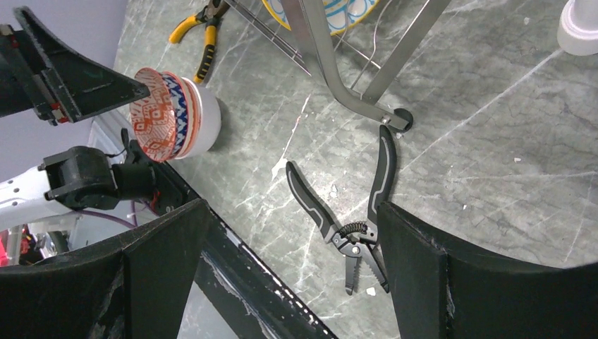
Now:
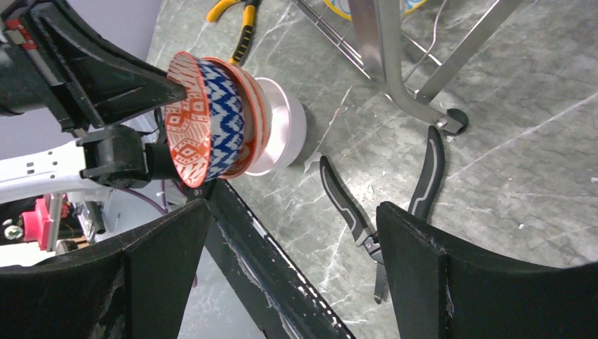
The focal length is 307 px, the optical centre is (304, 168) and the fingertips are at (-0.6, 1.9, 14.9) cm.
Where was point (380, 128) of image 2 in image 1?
[338, 131]
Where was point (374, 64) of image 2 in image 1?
[314, 67]
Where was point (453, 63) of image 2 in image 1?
[392, 67]
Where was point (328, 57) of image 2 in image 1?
[286, 70]
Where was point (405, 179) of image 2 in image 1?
[364, 175]
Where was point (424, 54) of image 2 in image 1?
[368, 60]
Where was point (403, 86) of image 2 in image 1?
[344, 87]
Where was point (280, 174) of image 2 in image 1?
[249, 182]
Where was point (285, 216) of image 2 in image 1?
[257, 223]
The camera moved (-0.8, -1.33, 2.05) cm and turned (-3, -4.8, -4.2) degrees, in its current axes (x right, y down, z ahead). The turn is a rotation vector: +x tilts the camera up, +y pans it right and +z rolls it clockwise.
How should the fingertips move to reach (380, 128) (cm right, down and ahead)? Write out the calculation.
Same point in image 1: (338, 131)
Lens distortion: small
Without the rotation = (338, 131) rotated by (3, 4.8, 4.2) degrees = (368, 118)
Disparity in x = 368 - 380 = -12 px
Pixels from centre = 368 - 304 = 64 px
Depth = (focal length × move right - pixels from centre × move ahead) / disparity = (307 × (-0.8) - 64 × 2.05) / (-12) = (-245.6 - 131.2) / (-12) = -376.8 / (-12) = 31.4 cm
Right of the camera = (x - centre x) × depth / focal length = (380 - 304) × 31.4 / 307 = 7.8 cm
Down from the camera = (y - centre y) × depth / focal length = (128 - 168) × 31.4 / 307 = -4.1 cm
Offset = (right, down, depth) - fingertips = (7.8, -4.1, 31.4) - (-0.6, 1.9, 14.9) = (8.4, -6.0, 16.5) cm
Between the fingers? no
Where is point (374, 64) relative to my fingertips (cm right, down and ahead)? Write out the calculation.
Same point in image 1: (314, 67)
Lens distortion: small
Without the rotation = (314, 67) rotated by (3, 4.8, 4.2) degrees = (348, 50)
Disparity in x = 348 - 374 = -26 px
Pixels from centre = 348 - 304 = 44 px
Depth = (focal length × move right - pixels from centre × move ahead) / disparity = (307 × (-0.8) - 44 × 2.05) / (-26) = (-245.6 - 90.2) / (-26) = -335.8 / (-26) = 12.9 cm
Right of the camera = (x - centre x) × depth / focal length = (374 - 304) × 12.9 / 307 = 2.9 cm
Down from the camera = (y - centre y) × depth / focal length = (64 - 168) × 12.9 / 307 = -4.4 cm
Offset = (right, down, depth) - fingertips = (2.9, -4.4, 12.9) - (-0.6, 1.9, 14.9) = (3.5, -6.3, -2.0) cm
Between the fingers? no
